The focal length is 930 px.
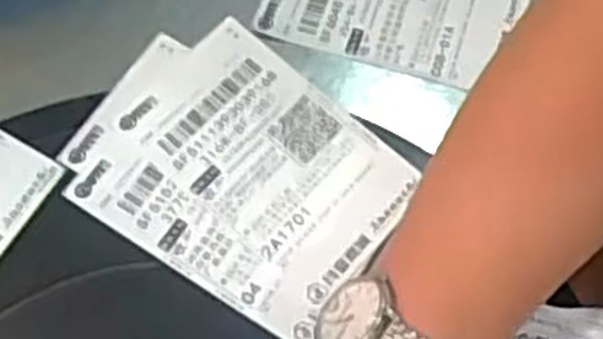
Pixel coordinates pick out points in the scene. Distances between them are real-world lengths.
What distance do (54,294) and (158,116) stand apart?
0.294 feet

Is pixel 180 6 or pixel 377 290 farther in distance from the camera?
pixel 180 6

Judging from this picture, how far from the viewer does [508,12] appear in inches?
18.31

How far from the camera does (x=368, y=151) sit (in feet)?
1.390

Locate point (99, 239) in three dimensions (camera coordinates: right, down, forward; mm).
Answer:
(-87, 30, 427)

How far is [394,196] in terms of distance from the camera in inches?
16.32

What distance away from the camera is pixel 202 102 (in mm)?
446

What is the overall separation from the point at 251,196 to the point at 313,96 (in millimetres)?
55

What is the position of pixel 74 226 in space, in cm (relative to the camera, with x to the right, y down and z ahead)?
(-9.8, 2.4, 43.0)

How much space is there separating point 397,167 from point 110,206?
12.8 centimetres

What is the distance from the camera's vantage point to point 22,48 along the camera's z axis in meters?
0.527

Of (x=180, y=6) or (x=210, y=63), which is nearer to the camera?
(x=210, y=63)

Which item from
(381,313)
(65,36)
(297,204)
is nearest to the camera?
(381,313)

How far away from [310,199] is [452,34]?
4.66 inches

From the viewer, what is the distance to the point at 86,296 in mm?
420

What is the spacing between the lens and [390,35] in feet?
1.530

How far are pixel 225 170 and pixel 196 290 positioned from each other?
0.055m

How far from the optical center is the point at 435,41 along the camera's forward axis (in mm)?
464

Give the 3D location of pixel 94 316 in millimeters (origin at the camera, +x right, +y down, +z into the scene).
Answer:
(-86, 62, 416)

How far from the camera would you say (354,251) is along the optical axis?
1.341ft

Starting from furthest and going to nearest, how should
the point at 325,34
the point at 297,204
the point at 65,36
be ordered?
the point at 65,36 > the point at 325,34 > the point at 297,204

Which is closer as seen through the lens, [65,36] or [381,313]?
[381,313]

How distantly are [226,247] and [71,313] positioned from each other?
0.070 m
